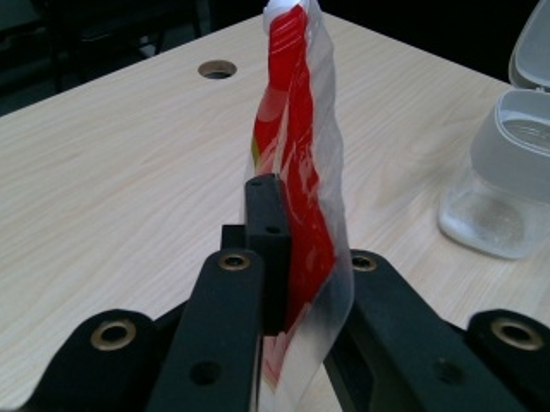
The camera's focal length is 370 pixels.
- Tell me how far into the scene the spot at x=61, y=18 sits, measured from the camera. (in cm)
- 100.1 centimetres.
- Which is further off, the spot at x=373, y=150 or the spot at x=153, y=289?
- The spot at x=373, y=150.
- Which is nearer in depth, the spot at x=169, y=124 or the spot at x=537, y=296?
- The spot at x=537, y=296.
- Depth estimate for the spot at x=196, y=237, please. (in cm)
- 29.7 centimetres.
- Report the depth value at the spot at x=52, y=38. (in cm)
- 104.7 centimetres.
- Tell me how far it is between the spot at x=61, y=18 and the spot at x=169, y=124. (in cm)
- 89.8 centimetres.
